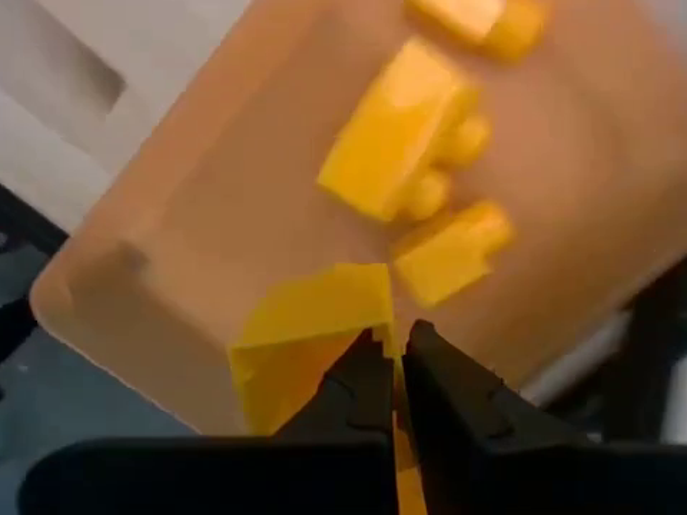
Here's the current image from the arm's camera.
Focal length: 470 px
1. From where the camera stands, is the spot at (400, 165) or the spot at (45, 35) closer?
the spot at (400, 165)
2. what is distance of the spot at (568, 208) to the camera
approximately 24.9 centimetres
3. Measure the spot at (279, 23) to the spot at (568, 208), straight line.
approximately 17.8 centimetres
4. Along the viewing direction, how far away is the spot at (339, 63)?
approximately 22.8 centimetres
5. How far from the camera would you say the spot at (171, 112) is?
approximately 24.0 centimetres
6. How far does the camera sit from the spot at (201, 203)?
approximately 25.6 centimetres
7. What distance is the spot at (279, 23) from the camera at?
approximately 22.3 centimetres
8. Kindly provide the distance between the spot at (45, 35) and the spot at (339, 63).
approximately 14.5 centimetres
